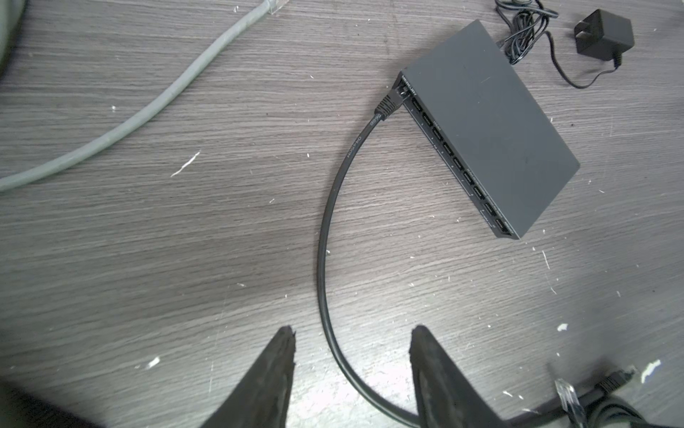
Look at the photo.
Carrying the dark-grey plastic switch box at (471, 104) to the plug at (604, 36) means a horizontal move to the right in the frame.
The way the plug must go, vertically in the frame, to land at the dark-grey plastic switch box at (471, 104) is down.
